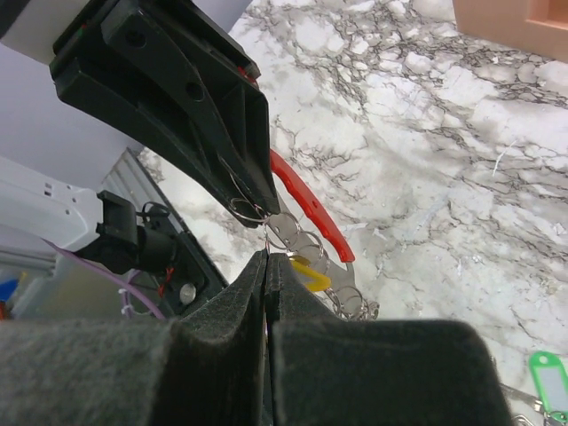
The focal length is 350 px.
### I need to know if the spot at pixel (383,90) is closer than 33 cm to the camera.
No.

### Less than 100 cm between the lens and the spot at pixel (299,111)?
Yes.

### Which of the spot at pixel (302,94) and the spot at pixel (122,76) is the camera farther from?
The spot at pixel (302,94).

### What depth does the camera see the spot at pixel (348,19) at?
49.9 cm.

